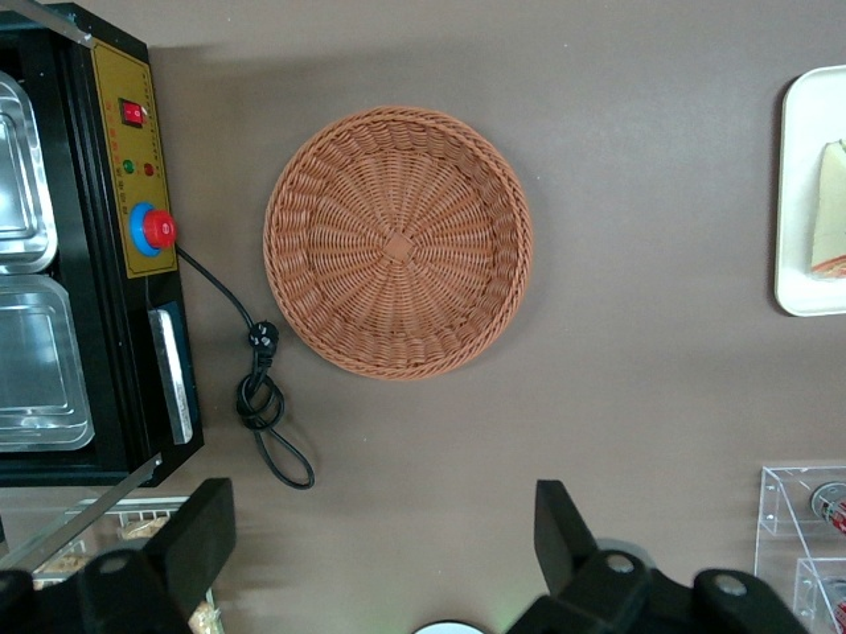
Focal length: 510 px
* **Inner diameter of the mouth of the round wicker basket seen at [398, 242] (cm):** 27.3 centimeters
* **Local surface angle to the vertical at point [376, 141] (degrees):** 36 degrees
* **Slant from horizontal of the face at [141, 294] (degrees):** 89 degrees
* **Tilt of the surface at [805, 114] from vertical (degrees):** 89 degrees
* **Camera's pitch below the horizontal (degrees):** 78 degrees
